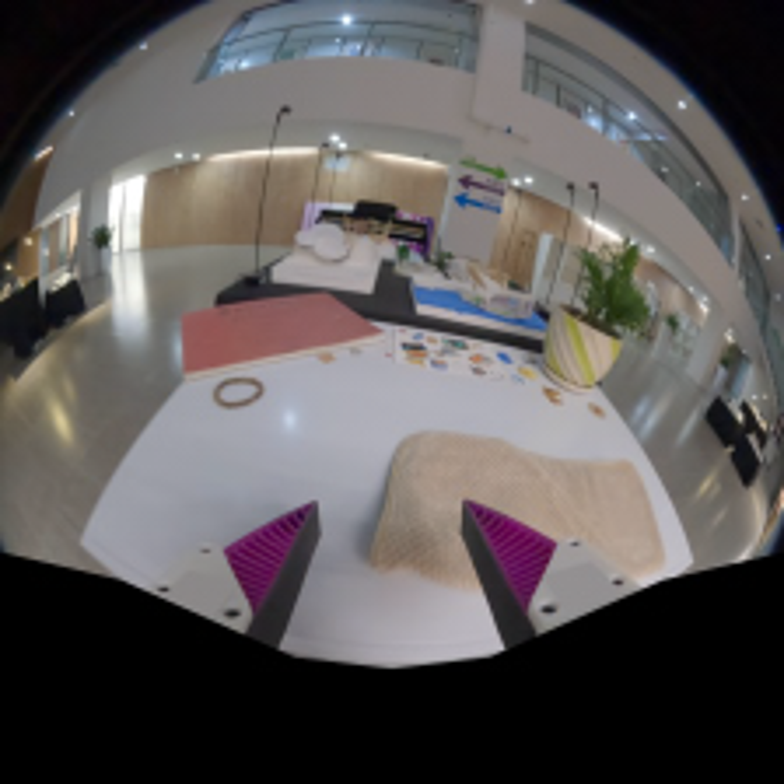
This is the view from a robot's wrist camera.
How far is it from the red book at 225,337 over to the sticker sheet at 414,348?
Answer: 35.4 centimeters
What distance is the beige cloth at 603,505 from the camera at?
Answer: 29.4 centimeters
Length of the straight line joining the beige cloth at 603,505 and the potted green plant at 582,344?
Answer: 32.3 centimeters
